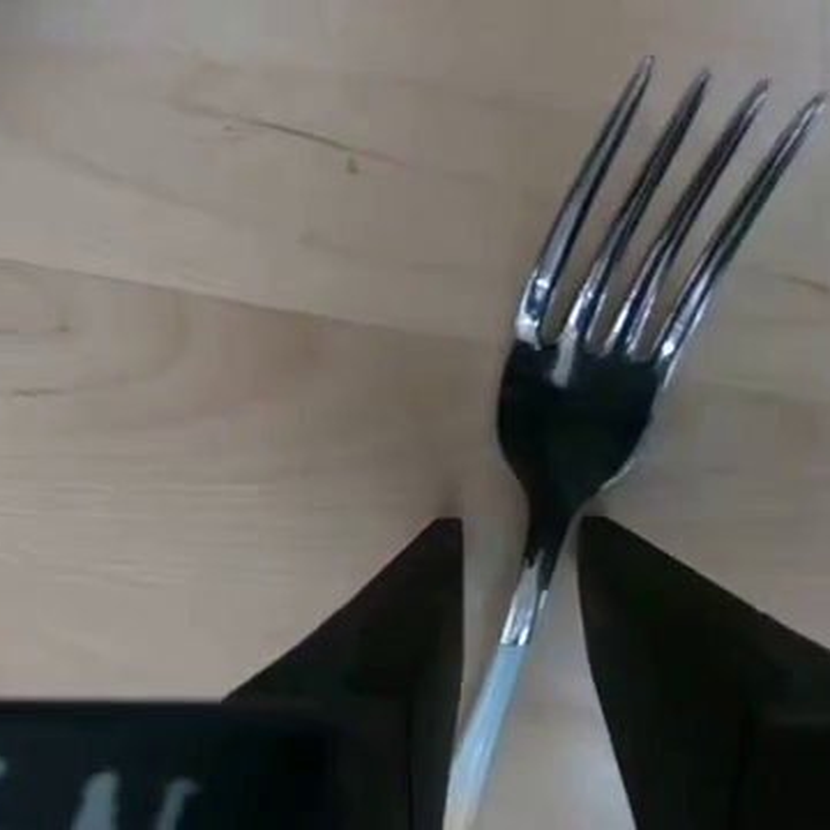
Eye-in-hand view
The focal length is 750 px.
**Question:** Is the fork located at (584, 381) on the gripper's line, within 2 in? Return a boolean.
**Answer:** True

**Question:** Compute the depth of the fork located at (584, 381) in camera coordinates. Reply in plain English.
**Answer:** I'd say 4.0 in.

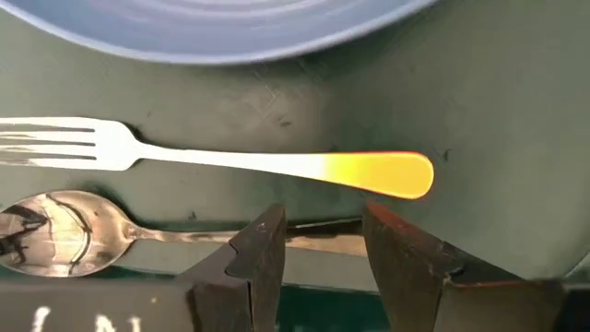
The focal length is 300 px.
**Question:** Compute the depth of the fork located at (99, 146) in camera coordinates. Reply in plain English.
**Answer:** I'd say 5.5 in.

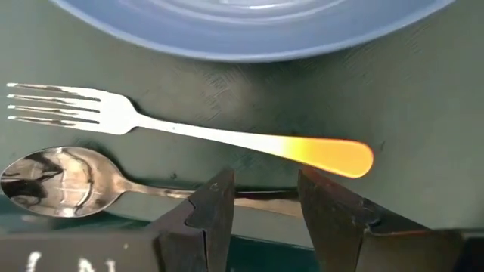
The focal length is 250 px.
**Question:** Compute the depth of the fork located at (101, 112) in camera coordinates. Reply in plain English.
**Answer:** I'd say 5.7 in.

